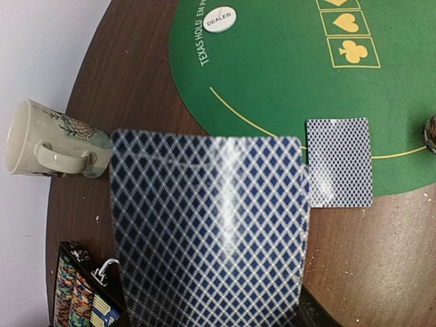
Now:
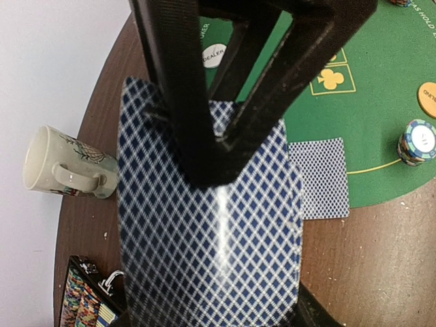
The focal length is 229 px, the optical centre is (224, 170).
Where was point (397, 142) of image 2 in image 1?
[423, 128]
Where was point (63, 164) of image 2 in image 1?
[47, 143]
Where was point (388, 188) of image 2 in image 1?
[412, 177]
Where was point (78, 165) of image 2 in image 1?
[63, 144]
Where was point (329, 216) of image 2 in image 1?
[350, 205]
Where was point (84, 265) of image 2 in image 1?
[75, 252]
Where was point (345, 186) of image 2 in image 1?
[369, 172]
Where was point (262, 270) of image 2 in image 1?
moved
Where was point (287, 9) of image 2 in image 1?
moved
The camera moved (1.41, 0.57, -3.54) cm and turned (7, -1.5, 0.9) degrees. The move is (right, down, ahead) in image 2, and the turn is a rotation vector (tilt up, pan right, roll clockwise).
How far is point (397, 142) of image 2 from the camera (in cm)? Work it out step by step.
Match in image 1: (423, 128)
Lens distortion: too large to triangulate
Depth ≈ 20.3 cm
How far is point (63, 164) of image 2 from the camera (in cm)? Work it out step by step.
Match in image 1: (47, 143)
Lens distortion: too large to triangulate
Depth ≈ 23.9 cm
